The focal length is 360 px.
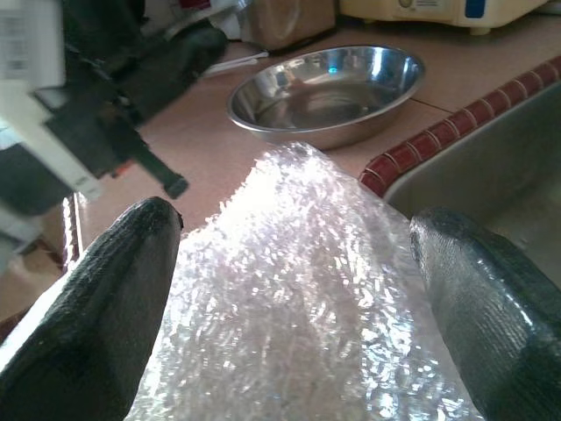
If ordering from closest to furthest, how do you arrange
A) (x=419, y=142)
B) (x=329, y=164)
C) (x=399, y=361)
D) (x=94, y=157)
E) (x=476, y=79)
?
(x=399, y=361), (x=94, y=157), (x=329, y=164), (x=419, y=142), (x=476, y=79)

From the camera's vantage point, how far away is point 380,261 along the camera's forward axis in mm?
143

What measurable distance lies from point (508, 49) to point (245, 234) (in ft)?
1.033

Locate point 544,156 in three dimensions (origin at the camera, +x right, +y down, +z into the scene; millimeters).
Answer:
(251, -46, 325)

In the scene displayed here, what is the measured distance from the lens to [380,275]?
0.454 feet

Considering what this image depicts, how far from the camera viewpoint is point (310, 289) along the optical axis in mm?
148

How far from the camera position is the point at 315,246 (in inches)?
6.45

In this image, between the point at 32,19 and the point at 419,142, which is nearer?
the point at 32,19

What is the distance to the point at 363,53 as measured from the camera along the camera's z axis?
1.064 feet

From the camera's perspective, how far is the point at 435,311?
0.085 meters

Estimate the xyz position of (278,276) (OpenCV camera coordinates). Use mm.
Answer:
(0, 32, 160)

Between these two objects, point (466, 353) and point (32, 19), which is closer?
point (466, 353)

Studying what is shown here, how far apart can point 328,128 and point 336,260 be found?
116 mm

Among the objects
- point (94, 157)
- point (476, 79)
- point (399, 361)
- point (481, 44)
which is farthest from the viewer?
point (481, 44)

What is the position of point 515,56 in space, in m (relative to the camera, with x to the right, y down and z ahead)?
(0.214, -0.134, 0.312)

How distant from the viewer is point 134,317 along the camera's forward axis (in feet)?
0.221

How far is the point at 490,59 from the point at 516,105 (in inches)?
2.80

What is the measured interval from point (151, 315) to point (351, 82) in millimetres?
307

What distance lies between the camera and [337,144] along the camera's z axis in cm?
25.9

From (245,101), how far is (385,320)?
25.3 cm

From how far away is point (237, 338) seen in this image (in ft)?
0.469

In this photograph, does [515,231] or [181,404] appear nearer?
[181,404]
